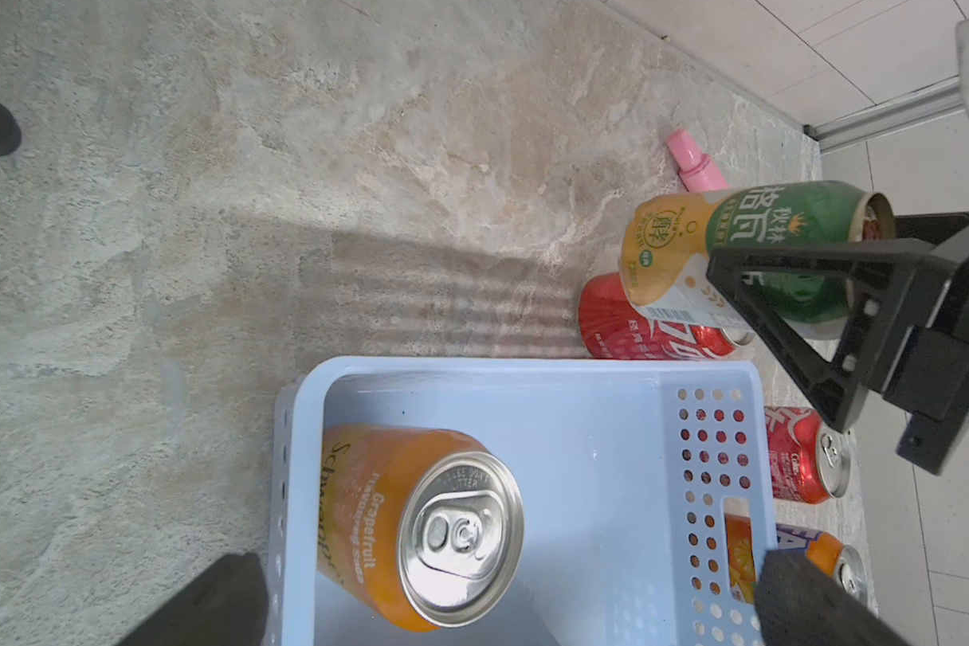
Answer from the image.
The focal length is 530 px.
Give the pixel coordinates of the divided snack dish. No divided snack dish in this image
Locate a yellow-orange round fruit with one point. Yellow-orange round fruit not found
